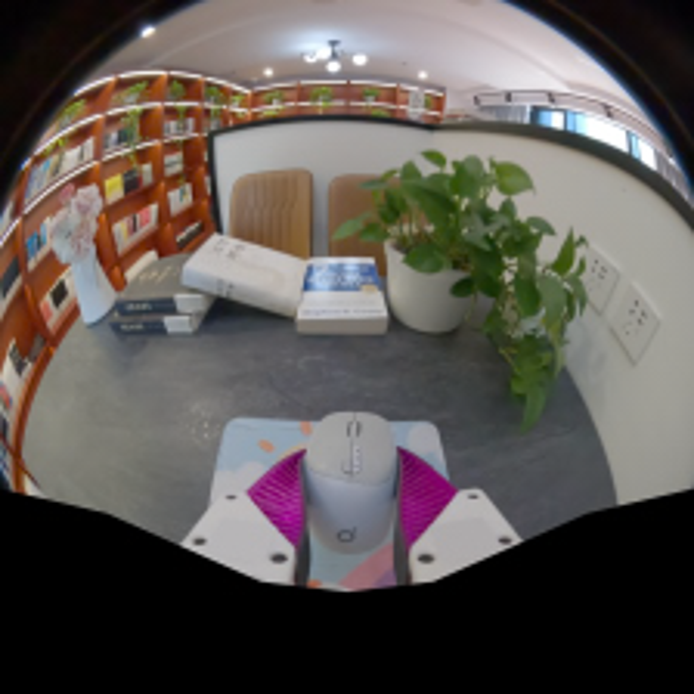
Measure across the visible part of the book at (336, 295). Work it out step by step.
Physical span ≈ 12.9 cm
Edges: (305, 295), (382, 295)
Span in the image = 382 - 305 = 77 px
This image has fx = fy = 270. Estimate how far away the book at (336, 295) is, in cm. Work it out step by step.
Depth = focal length · physical span / span in the image = 270 · 12.9 / 77 = 45.2 cm
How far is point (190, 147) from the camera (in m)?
1.930
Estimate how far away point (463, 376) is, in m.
0.365
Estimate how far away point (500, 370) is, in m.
0.375
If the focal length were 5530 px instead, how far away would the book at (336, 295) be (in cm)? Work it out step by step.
Depth = focal length · physical span / span in the image = 5530 · 12.9 / 77 = 926.5 cm
